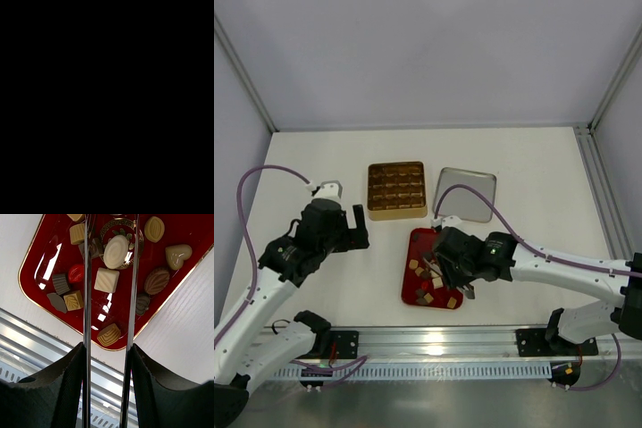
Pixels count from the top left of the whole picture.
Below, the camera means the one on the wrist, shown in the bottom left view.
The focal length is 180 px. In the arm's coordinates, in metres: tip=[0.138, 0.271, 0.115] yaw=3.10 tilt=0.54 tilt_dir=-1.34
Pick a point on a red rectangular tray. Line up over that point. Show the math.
Red rectangular tray: pixel (198, 232)
Spot straight below the gripper: (120, 312)
Gap right in the picture ≈ 0.082 m
Gap up in the picture ≈ 0.095 m
Picture right, in the arm's axes = (cos(yaw), sin(yaw)) = (cos(3.10), sin(3.10)) = (-0.999, 0.042)
Picture up, in the arm's axes = (-sin(yaw), cos(yaw)) = (-0.042, -0.999)
Move = gap right · picture right + gap up · picture up = 0.082 · (-0.999, 0.042) + 0.095 · (-0.042, -0.999) = (-0.086, -0.091) m
Target = tip + move = (0.138, 0.271) + (-0.086, -0.091) = (0.052, 0.180) m
Distance to move = √((-0.086)² + (-0.091)²) = 0.125 m
Lined up before moving (within 0.02 m)? 0.125 ≥ 0.02, so no
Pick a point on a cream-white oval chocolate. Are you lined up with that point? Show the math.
Cream-white oval chocolate: pixel (116, 251)
Spot straight below the gripper: (120, 312)
Gap right in the picture ≈ -0.006 m
Gap up in the picture ≈ 0.076 m
Picture right, in the arm's axes = (cos(yaw), sin(yaw)) = (cos(3.10), sin(3.10)) = (-0.999, 0.042)
Picture up, in the arm's axes = (-sin(yaw), cos(yaw)) = (-0.042, -0.999)
Move = gap right · picture right + gap up · picture up = -0.006 · (-0.999, 0.042) + 0.076 · (-0.042, -0.999) = (0.003, -0.076) m
Target = tip + move = (0.138, 0.271) + (0.003, -0.076) = (0.141, 0.195) m
Distance to move = √(0.003² + (-0.076)²) = 0.076 m
Lined up (within 0.02 m)? 0.076 ≥ 0.02, so no
